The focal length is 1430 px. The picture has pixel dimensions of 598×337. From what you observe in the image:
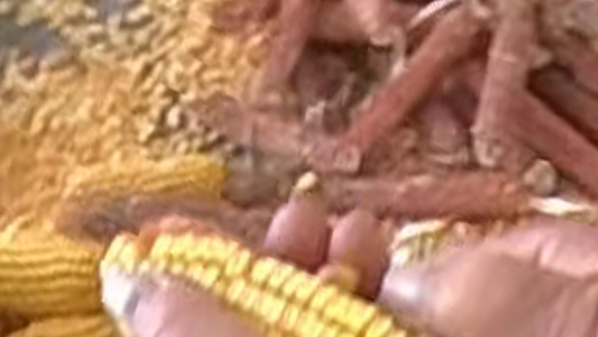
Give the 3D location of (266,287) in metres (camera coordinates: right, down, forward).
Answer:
(-0.008, 0.029, 0.350)

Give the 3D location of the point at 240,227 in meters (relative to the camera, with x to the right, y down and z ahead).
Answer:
(-0.039, 0.040, 0.970)

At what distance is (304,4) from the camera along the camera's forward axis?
1.029 m

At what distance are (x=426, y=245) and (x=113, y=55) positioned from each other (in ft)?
1.041

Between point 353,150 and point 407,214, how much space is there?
5.8cm

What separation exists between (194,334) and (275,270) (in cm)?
2.7

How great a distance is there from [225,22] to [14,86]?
17.5cm

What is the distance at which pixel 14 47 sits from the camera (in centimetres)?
111.7

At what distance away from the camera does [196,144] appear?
103.1 centimetres

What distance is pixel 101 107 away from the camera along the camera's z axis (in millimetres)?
1077

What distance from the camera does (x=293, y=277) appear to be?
346 millimetres

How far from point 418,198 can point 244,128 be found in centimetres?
14.0

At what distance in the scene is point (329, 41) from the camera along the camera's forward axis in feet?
3.445

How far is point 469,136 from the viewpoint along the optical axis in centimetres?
96.8

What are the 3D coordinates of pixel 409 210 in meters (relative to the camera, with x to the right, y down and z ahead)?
(0.074, 0.028, 0.959)

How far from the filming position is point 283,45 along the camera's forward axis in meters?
1.020

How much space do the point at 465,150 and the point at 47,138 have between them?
12.16 inches

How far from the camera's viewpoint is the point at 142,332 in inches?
13.78
